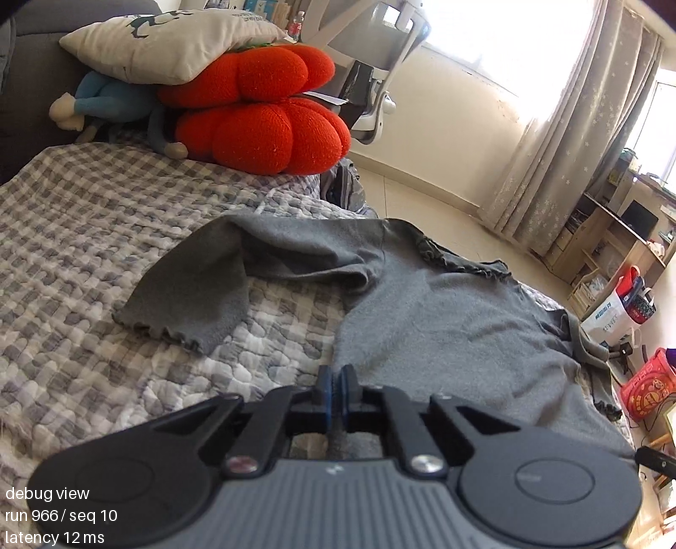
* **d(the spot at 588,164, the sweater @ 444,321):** 243 cm.
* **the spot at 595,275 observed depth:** 163 cm.
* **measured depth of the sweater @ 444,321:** 34 cm.
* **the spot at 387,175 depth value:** 219 cm.
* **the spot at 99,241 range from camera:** 28 cm.
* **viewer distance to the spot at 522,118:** 176 cm.
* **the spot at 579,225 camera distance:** 185 cm.
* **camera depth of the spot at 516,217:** 199 cm.
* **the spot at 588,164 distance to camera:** 163 cm.
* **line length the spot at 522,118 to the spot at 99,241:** 258 cm.
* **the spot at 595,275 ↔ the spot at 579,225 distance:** 46 cm.
